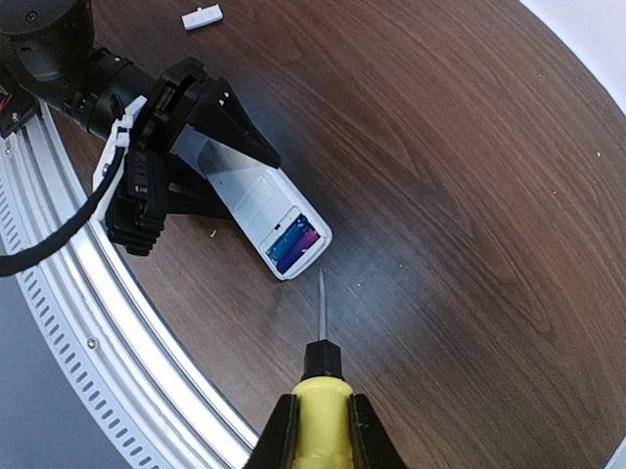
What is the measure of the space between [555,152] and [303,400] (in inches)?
16.51

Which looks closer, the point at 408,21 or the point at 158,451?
the point at 158,451

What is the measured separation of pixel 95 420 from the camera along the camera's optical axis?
23.5cm

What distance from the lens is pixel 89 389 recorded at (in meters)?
0.241

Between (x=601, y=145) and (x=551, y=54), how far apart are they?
0.164 m

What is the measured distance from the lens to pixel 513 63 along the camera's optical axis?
36.2 cm

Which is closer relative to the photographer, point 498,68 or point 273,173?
point 273,173

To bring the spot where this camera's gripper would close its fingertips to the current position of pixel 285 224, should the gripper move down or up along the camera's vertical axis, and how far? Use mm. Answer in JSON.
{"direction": "up", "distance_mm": 60}

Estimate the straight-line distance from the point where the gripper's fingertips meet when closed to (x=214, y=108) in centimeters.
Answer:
17.0

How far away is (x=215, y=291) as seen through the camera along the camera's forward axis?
10.82 inches

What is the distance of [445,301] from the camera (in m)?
0.287

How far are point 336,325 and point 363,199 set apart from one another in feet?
0.379

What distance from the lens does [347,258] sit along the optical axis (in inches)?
11.37

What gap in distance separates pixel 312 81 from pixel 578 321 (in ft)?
1.331

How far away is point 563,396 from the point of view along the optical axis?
0.894ft

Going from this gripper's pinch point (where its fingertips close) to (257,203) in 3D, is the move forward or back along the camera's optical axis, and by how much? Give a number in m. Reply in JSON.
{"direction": "forward", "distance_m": 0.145}

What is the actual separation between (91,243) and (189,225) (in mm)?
108

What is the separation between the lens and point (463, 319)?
0.284 meters

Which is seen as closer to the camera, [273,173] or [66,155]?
[273,173]

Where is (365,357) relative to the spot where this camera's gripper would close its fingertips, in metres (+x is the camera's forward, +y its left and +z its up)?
(0.179, -0.039, -0.053)

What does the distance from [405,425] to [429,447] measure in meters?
0.038

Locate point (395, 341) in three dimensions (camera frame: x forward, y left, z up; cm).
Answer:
(27.6, -6.8, -9.6)

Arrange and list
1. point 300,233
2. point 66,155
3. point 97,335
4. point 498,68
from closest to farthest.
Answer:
point 300,233, point 97,335, point 66,155, point 498,68

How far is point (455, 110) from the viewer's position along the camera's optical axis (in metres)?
0.333

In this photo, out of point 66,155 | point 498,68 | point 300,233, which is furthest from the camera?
point 498,68

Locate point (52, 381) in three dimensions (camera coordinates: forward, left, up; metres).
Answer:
(0.237, 0.270, -0.151)

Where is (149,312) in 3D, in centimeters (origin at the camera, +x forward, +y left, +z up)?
(26.6, 15.1, -7.1)
